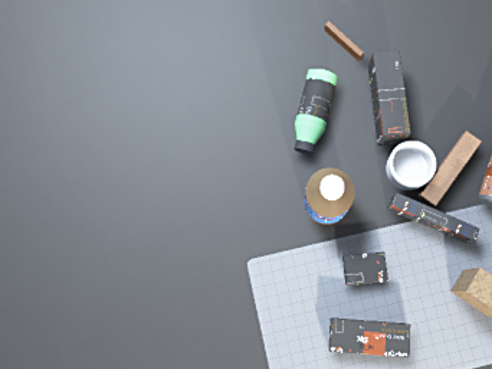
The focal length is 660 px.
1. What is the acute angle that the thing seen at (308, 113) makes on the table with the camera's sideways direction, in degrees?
75
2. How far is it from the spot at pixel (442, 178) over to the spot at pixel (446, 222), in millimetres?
69
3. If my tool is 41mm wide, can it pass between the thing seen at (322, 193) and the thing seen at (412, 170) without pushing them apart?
Yes
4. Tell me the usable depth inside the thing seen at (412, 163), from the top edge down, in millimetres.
40
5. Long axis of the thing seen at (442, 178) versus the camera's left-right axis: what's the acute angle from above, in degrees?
52
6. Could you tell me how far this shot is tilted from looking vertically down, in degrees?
10
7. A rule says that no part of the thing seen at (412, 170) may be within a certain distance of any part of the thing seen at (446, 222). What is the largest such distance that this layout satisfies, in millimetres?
16
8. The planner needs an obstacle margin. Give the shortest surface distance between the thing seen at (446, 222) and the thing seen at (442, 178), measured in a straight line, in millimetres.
8
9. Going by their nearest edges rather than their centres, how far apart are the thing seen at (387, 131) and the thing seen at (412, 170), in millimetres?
7
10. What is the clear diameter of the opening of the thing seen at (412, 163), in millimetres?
59
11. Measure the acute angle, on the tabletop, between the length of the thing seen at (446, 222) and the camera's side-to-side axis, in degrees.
25
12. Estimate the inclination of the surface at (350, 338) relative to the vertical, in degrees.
90
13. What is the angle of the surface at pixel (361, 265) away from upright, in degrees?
90
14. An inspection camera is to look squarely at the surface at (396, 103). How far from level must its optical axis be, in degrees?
90
